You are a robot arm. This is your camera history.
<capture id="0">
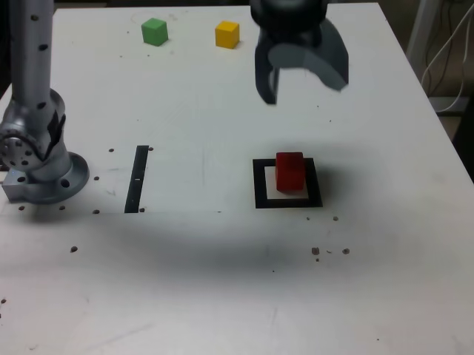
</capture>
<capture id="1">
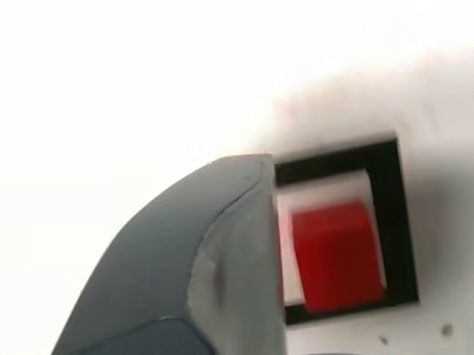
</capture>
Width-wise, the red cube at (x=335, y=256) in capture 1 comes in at 40 millimeters.
